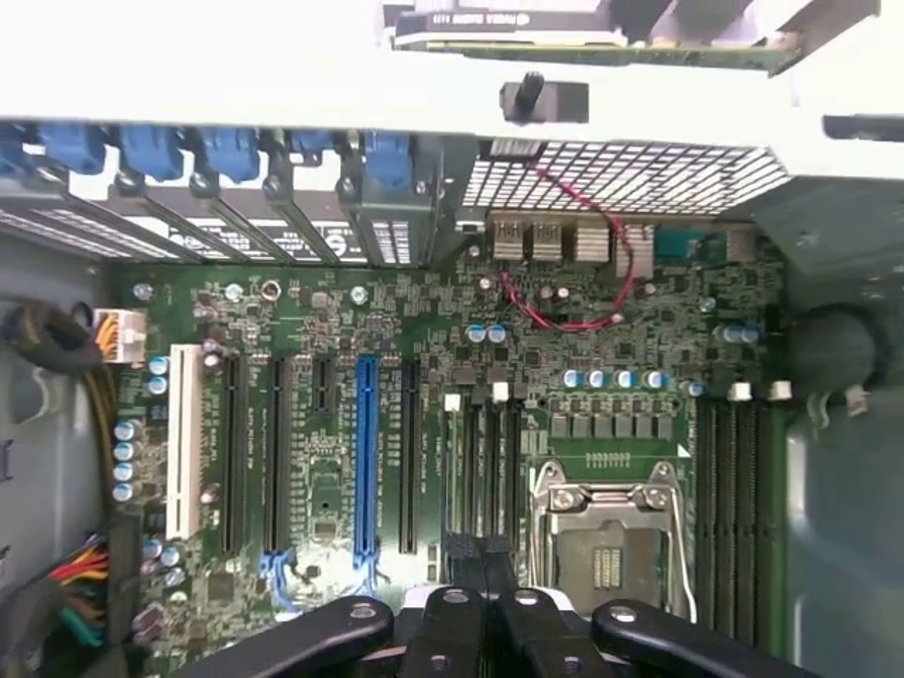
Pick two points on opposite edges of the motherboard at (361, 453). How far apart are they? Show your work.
Real size ≈ 31.6 cm
Opposite edges: (118, 463), (780, 437)
Apparent size = sqrt((780 - 118)^2 + (463 - 437)^2) = 663 px
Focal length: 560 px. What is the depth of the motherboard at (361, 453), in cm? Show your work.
Distance from the camera = focal length * real size / apparent size = 560 * 31.6 / 663 = 26.7 cm
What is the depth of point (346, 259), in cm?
25.2
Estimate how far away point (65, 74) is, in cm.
11.1
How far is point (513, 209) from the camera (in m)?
0.234
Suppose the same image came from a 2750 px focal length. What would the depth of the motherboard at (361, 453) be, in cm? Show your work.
Distance from the camera = focal length * real size / apparent size = 2750 * 31.6 / 663 = 131.1 cm
